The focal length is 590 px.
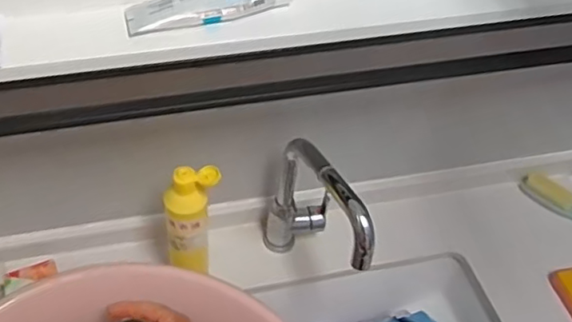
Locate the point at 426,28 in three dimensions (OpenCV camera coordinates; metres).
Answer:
(0.133, -0.127, 0.612)

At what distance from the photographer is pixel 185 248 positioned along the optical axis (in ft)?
2.378

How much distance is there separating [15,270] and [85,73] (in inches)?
15.23

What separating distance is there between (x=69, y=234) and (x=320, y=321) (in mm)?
414

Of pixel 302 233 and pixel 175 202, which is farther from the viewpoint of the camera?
pixel 302 233

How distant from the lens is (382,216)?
3.188 feet

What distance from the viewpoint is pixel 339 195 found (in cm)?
67.4

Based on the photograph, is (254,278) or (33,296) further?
(254,278)

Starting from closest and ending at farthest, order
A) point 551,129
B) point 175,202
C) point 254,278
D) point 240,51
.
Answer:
point 240,51 < point 175,202 < point 254,278 < point 551,129

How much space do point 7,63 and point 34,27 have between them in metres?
0.059

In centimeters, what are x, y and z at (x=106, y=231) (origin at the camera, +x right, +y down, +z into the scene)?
(-26.1, 10.2, 83.0)

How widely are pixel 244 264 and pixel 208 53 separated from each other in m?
0.399

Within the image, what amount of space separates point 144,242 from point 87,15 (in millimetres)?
375

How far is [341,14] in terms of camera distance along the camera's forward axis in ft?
2.333

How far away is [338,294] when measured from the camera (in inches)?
37.37

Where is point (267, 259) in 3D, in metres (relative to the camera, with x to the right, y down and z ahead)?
(-0.029, 0.147, 0.880)

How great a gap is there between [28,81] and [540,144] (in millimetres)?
798

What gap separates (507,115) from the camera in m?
1.008

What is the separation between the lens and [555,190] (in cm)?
96.2

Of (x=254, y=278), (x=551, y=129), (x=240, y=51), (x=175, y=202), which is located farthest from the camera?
(x=551, y=129)

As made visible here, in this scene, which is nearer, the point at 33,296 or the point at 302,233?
the point at 33,296

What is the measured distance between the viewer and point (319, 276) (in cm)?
85.9

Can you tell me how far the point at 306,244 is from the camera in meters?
0.884
